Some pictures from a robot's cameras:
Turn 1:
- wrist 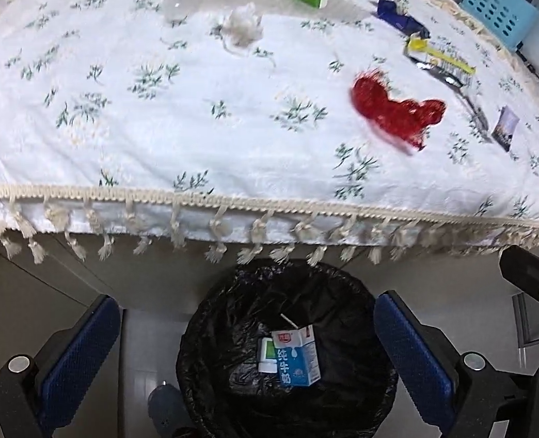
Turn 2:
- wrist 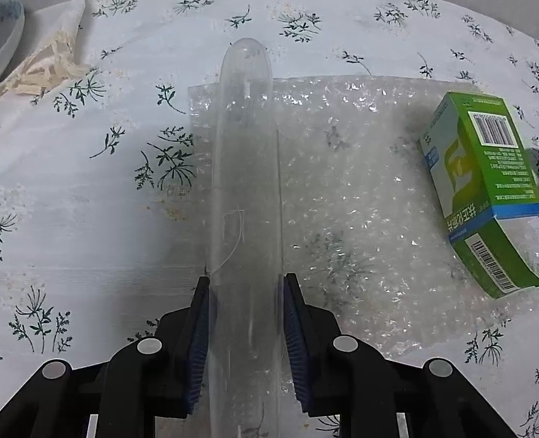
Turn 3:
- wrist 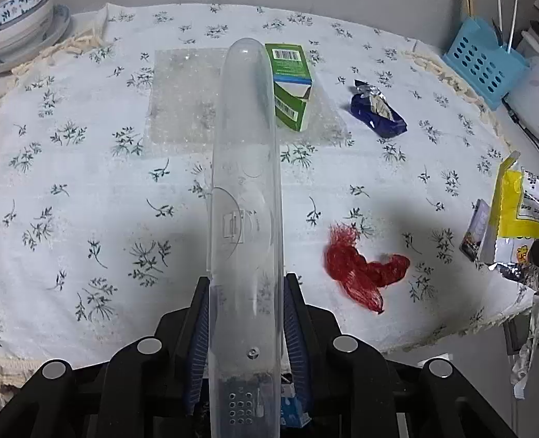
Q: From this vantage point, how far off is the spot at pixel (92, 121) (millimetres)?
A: 319mm.
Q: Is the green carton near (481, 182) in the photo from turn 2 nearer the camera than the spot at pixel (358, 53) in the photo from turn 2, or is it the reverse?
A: The green carton near (481, 182) in the photo from turn 2.
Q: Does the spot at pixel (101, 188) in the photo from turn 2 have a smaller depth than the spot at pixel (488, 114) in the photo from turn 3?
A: Yes.
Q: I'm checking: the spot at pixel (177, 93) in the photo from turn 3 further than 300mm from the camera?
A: Yes.
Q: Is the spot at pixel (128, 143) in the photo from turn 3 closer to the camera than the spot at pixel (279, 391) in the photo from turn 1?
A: Yes.
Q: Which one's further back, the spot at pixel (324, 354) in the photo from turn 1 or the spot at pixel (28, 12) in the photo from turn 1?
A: The spot at pixel (324, 354) in the photo from turn 1.
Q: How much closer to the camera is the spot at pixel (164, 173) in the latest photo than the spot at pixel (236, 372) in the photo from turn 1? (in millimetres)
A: 242mm.
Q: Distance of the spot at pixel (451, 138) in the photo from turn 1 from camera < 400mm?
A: Yes.
